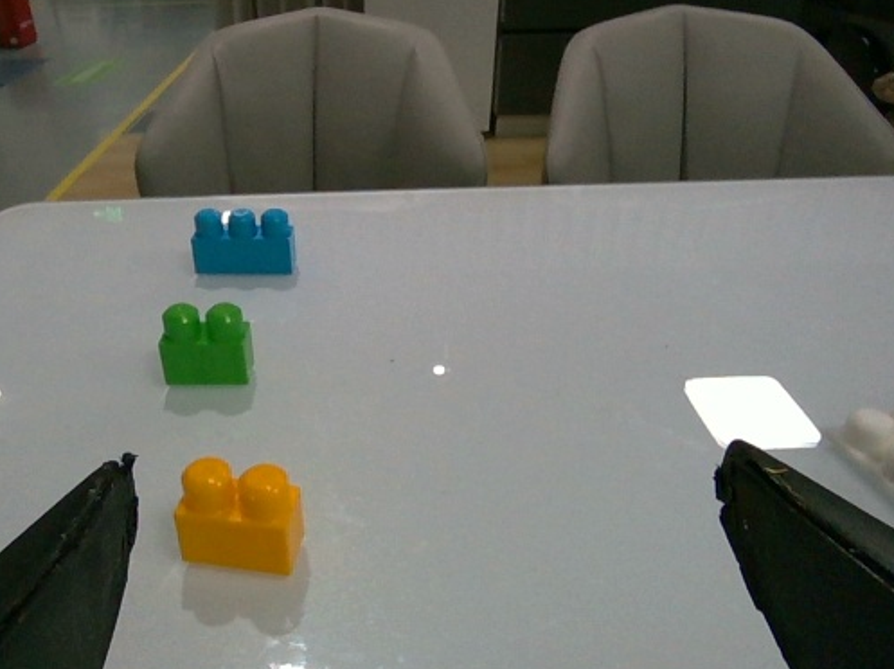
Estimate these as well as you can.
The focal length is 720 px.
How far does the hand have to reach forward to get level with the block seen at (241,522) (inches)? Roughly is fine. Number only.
8
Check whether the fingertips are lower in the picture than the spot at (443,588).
no
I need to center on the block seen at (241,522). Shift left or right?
left
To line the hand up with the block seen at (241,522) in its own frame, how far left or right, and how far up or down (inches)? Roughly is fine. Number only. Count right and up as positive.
[-2, -9]
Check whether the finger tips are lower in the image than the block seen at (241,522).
no
